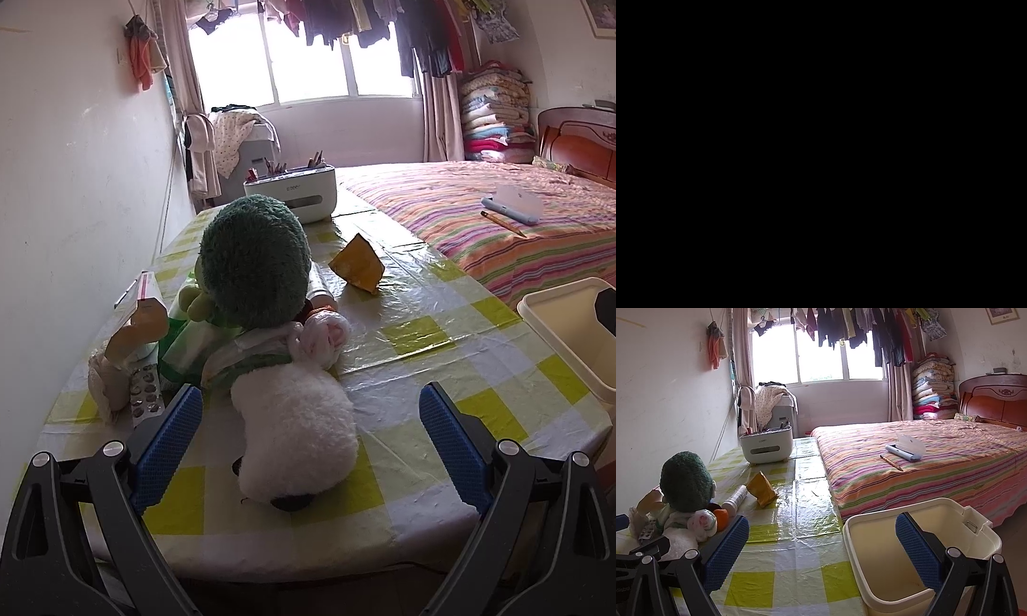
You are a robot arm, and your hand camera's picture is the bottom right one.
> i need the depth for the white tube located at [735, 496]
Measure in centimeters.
It's about 36.0cm away.
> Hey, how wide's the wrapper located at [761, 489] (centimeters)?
Just about 6.7cm.
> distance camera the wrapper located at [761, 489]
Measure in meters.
The depth is 0.382m.
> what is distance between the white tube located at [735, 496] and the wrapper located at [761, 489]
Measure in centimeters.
Straight line: 6.0cm.
